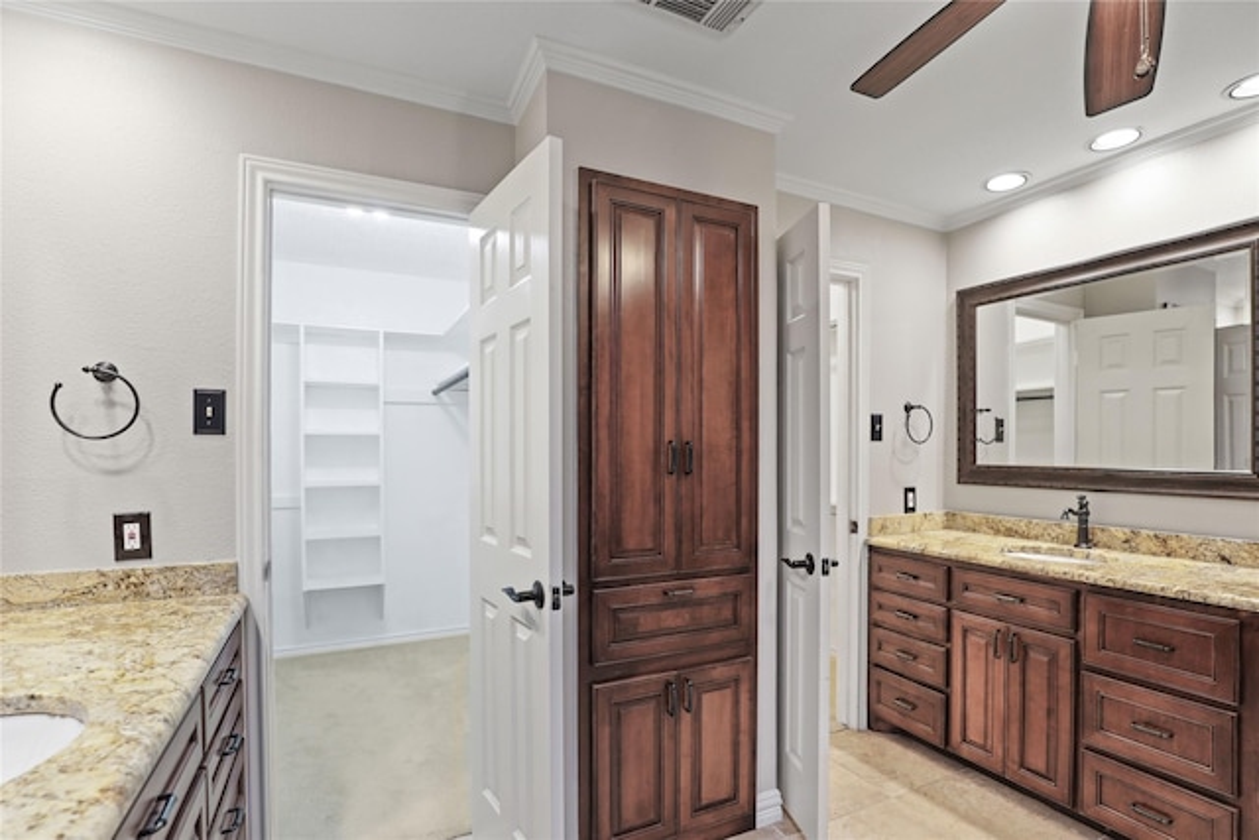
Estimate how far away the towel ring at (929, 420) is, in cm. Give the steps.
Edges: (918, 404), (918, 445)
Real size ≈ 21.5 cm
Size in the image = 445 - 404 = 41 px
Focal length ≈ 610 px
Distance from the camera = focal length * real size / size in the image = 610 * 21.5 / 41 = 319.9 cm
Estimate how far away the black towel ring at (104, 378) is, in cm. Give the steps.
Edges: (48, 401), (141, 401)
Real size ≈ 25.5 cm
Size in the image = 141 - 48 = 93 px
Distance from the camera = focal length * real size / size in the image = 610 * 25.5 / 93 = 167.3 cm
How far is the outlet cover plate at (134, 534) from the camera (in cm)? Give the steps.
Edges: (132, 512), (132, 561)
Real size ≈ 13.6 cm
Size in the image = 561 - 512 = 49 px
Distance from the camera = focal length * real size / size in the image = 610 * 13.6 / 49 = 169.3 cm
